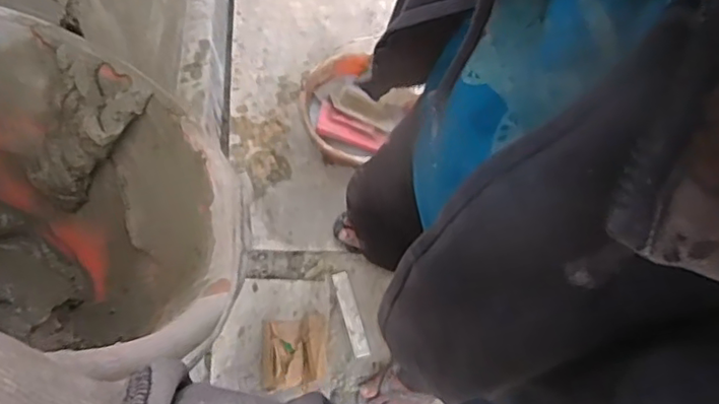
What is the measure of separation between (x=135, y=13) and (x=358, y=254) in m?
0.632

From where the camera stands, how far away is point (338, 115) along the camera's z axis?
1.244 meters

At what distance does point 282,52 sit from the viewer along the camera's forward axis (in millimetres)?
1372

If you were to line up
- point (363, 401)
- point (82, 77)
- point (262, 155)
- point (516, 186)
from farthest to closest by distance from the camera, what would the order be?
point (262, 155) > point (363, 401) > point (82, 77) > point (516, 186)

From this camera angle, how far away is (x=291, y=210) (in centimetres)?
131.0

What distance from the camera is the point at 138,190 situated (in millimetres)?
422

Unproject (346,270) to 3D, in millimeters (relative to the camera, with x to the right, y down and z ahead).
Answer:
(-26, 140, 1274)

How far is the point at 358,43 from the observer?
48.79 inches

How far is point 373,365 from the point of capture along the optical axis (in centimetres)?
123.2

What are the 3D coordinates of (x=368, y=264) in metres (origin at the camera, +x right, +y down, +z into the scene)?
(0.018, 0.128, 1.284)

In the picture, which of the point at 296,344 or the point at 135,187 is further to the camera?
the point at 296,344

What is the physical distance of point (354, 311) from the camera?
1.259m

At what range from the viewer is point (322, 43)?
1405 mm

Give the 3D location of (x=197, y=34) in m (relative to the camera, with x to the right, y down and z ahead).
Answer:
(-0.316, -0.328, 1.219)

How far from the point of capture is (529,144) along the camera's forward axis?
0.272 metres

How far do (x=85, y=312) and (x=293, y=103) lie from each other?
3.205 ft

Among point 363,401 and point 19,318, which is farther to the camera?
point 363,401

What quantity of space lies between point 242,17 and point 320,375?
78.1 centimetres

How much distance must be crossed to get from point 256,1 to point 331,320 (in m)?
0.740

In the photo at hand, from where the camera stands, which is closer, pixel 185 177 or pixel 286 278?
pixel 185 177

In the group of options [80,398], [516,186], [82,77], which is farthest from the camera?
[82,77]

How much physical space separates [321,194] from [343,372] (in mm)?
366

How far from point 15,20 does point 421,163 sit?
0.280m
